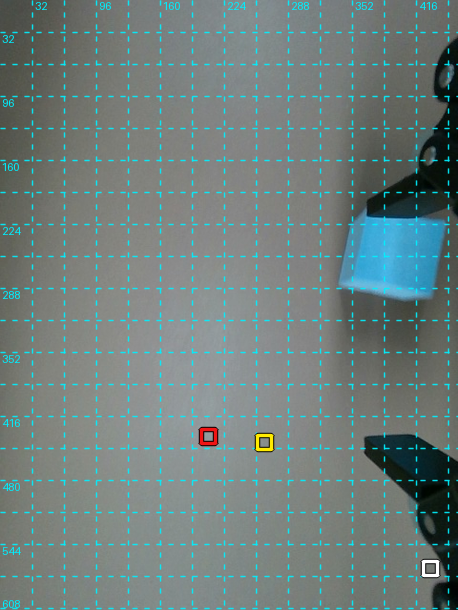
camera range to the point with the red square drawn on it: 13.6 inches
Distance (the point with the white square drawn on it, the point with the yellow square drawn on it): 7.2 inches
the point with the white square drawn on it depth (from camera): 13.0 inches
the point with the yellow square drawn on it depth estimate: 13.4 inches
